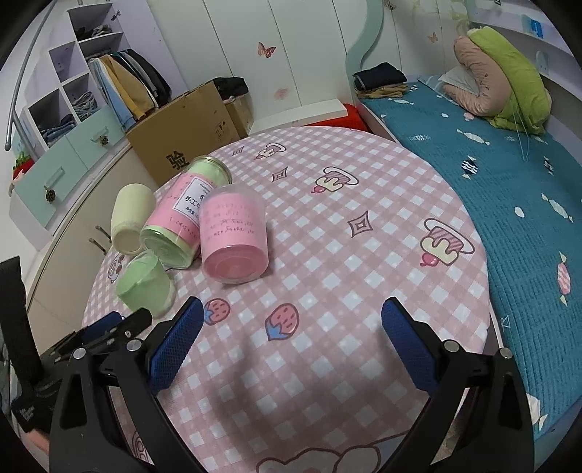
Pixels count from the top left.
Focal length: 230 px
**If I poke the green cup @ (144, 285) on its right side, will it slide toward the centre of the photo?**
no

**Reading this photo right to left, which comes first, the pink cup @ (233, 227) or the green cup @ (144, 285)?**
the pink cup

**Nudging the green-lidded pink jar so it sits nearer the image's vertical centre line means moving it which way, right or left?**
right

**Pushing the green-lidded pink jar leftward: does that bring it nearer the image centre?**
no

